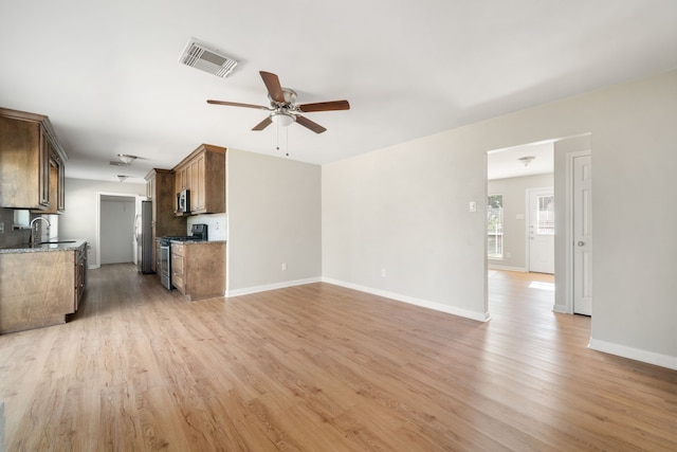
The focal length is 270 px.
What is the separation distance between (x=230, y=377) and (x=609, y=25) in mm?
3676

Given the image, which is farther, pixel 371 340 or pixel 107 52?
pixel 371 340

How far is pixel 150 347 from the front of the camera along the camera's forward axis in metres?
2.71

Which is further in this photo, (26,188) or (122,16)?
(26,188)

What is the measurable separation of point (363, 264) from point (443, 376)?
2946mm

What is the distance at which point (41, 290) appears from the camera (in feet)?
10.5

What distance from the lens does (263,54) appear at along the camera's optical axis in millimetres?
2088

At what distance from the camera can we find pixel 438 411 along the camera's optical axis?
1.77 m

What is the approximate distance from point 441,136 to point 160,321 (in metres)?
4.48

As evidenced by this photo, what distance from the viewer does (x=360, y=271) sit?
512 centimetres

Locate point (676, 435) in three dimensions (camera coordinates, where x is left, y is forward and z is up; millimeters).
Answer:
(-1944, 1571, -1205)

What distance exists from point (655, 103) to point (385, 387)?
335 cm

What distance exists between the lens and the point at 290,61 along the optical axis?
86.4 inches

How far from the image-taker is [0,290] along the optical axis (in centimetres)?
301

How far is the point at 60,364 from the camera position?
236 cm

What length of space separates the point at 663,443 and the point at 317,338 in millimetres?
2471

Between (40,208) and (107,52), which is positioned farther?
(40,208)

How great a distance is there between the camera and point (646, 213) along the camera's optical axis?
2441 millimetres

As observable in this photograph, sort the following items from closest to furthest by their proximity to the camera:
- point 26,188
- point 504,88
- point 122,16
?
point 122,16 → point 504,88 → point 26,188

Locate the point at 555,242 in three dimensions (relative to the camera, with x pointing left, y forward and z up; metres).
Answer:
(-3.19, 4.01, -0.25)

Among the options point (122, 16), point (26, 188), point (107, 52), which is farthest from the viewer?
point (26, 188)

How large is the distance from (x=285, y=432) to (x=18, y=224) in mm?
5137

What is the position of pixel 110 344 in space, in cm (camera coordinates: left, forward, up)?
(230, 276, -120)
